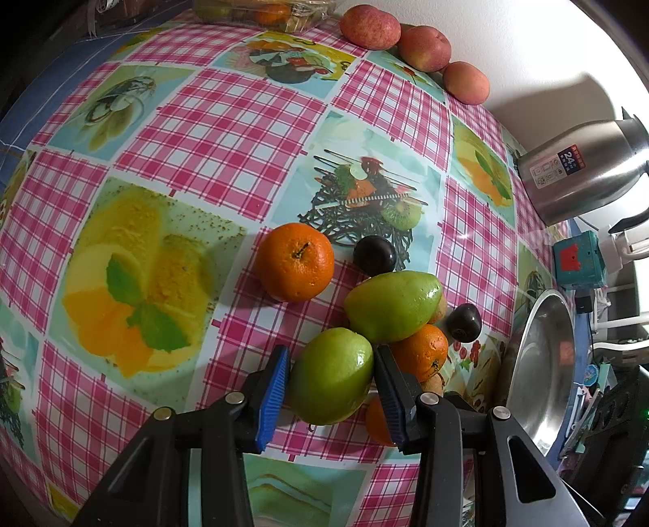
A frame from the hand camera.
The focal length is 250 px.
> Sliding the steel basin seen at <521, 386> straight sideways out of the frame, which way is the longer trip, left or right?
left
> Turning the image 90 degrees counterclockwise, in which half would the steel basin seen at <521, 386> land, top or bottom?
top
